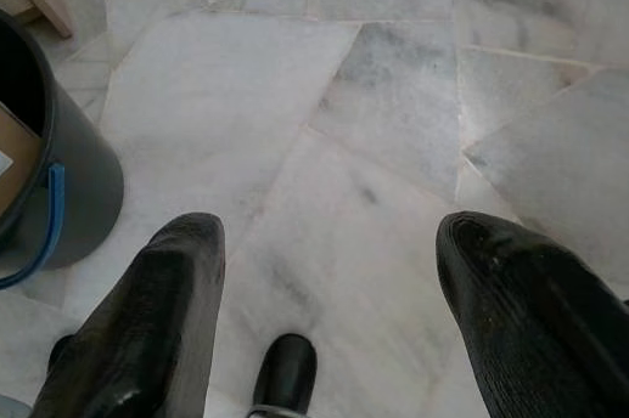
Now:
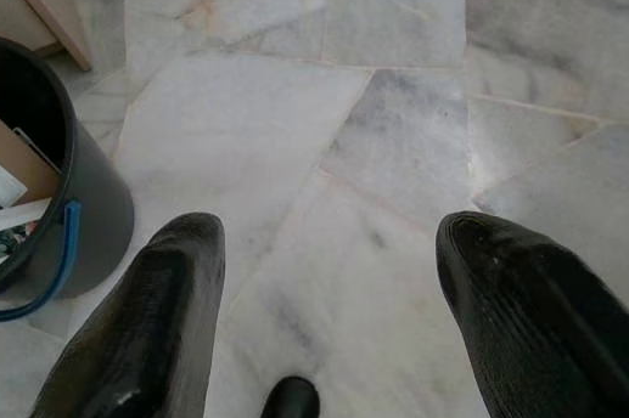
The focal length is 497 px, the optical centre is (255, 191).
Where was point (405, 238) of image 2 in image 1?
[397, 193]
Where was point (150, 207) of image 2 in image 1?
[139, 173]
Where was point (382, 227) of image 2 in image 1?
[373, 183]
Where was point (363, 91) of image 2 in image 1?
[350, 47]
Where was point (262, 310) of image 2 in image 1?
[256, 270]
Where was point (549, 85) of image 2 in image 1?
[539, 32]
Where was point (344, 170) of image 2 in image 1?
[334, 128]
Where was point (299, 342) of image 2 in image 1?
[294, 300]
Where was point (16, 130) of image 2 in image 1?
out of view
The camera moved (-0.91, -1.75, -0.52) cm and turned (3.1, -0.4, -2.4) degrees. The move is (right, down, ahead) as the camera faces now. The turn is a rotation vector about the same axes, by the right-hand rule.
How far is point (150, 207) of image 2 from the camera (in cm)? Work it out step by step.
Same point in image 1: (139, 173)
Lens distortion: small
Corrected for the turn = (139, 173) rotated by (-3.1, 0.4, 2.4) degrees = (143, 195)
Shift in y = 195 - 207 = -12 px
Pixels from centre = 195 - 191 = 4 px
Depth = (focal length · move down - pixels from centre · move ahead) / shift = (497 · (-1.75) - 4 · (-0.52)) / (-12) = (-869.75 - (-2.08)) / (-12) = -867.67 / (-12) = 72.3 cm
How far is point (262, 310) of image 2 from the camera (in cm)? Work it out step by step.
Same point in image 1: (256, 270)
Lens distortion: small
Corrected for the turn = (256, 270) rotated by (-3.1, 0.4, 2.4) degrees = (256, 298)
Shift in y = 298 - 310 = -12 px
Pixels from centre = 298 - 191 = 107 px
Depth = (focal length · move down - pixels from centre · move ahead) / shift = (497 · (-1.75) - 107 · (-0.52)) / (-12) = (-869.75 - (-55.64)) / (-12) = -814.11 / (-12) = 67.8 cm
